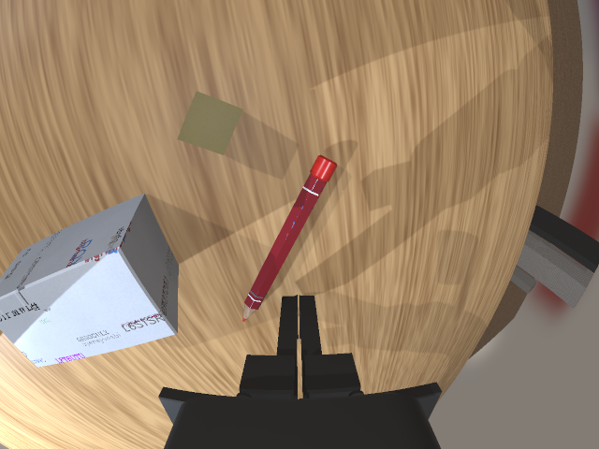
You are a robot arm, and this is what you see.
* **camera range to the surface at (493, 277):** 277 millimeters
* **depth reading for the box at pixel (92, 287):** 63 millimeters
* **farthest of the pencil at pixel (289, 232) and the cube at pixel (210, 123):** the pencil
